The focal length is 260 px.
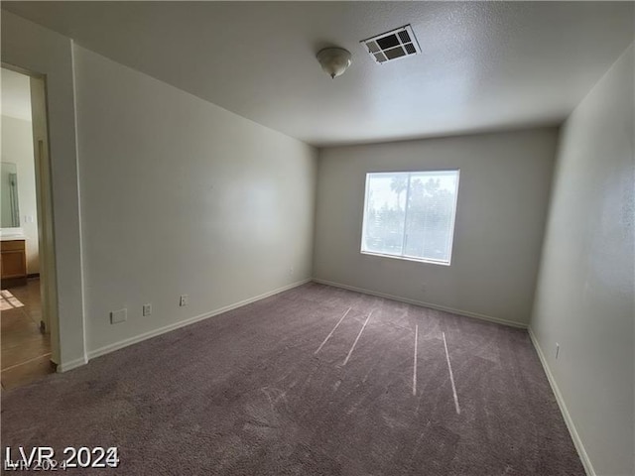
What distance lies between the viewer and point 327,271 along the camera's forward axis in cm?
508

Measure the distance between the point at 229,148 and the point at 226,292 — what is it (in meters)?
1.89

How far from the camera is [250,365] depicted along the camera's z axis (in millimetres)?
2371

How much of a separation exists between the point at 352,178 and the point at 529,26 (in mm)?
3178

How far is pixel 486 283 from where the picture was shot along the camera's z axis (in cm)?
368

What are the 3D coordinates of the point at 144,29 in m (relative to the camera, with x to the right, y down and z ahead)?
(-1.19, -1.43, 1.80)

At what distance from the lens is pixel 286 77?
233cm

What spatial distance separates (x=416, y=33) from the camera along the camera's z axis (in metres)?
1.69

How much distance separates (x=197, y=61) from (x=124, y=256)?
6.11ft

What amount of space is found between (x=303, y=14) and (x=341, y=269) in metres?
3.89

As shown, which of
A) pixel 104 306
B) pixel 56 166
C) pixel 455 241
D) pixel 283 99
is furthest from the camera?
pixel 455 241

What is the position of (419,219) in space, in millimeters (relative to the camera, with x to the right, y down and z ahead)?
(1620, -292, 4172)

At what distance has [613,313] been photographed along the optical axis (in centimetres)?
151

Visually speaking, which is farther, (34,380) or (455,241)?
(455,241)

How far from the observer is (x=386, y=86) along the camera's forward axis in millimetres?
2406

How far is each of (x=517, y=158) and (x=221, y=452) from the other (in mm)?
4340

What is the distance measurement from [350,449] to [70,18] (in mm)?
3311

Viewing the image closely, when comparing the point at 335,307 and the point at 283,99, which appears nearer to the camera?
the point at 283,99

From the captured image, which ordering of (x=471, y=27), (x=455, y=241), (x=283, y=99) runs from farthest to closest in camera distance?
(x=455, y=241), (x=283, y=99), (x=471, y=27)

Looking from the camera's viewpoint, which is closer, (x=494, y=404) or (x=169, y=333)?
(x=494, y=404)

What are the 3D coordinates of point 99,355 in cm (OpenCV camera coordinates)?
(-196, 106, 236)

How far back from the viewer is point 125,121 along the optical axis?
238 centimetres

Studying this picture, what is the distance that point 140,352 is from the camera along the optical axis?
2475 millimetres
